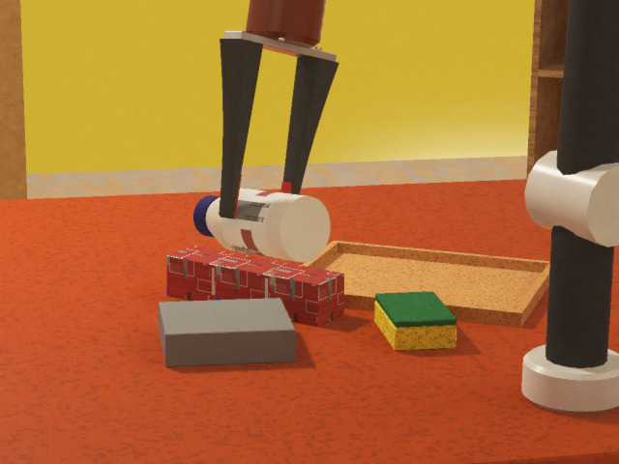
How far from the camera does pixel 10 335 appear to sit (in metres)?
1.48

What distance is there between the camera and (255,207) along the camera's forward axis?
107.6 cm

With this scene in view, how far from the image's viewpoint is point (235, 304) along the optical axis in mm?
1476

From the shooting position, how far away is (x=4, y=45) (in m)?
4.73

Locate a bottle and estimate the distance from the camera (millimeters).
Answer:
(268, 224), 1061 millimeters

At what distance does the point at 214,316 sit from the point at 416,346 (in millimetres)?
187

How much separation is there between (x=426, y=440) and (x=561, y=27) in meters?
2.54

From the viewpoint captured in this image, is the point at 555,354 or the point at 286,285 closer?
the point at 555,354

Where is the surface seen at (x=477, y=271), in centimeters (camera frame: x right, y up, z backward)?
(18.1, -4.2, -169.5)

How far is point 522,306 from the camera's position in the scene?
1532 millimetres

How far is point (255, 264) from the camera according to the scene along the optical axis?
156.4cm

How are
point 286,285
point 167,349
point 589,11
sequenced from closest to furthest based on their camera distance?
point 589,11 < point 167,349 < point 286,285

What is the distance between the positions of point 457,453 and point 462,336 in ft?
0.94

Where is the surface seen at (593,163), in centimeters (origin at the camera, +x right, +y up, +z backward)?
(22.7, 5.4, -125.7)

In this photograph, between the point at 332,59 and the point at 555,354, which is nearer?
the point at 332,59

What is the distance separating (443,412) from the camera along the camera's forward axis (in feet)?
4.25

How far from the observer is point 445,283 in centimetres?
164.7

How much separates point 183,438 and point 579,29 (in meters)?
0.45
